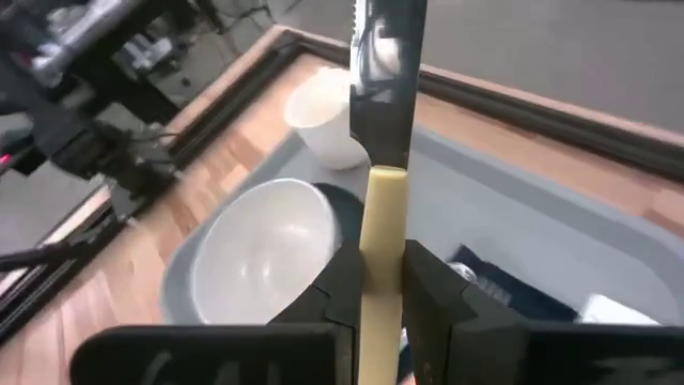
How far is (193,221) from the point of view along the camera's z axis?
1.663 feet

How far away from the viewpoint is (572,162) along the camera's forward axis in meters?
0.313

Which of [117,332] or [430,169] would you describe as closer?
[117,332]

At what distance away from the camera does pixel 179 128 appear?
0.670 meters

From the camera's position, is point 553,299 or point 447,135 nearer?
point 553,299

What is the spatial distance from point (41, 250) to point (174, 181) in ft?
0.723

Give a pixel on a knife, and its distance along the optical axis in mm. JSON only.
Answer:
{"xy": [386, 160], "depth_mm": 97}

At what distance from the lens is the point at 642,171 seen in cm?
28.4

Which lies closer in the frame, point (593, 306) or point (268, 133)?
point (593, 306)

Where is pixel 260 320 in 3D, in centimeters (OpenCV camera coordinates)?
(-7.5, 11.3, 30.9)

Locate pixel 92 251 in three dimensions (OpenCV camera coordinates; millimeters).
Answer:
(-419, 96, 571)

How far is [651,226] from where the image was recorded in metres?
0.245

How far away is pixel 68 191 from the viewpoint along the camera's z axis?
2253 mm

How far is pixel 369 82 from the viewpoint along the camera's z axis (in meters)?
0.091

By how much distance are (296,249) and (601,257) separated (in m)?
0.267

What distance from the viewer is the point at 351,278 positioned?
77 millimetres

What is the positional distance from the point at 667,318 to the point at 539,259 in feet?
0.271

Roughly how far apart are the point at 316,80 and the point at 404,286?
347mm
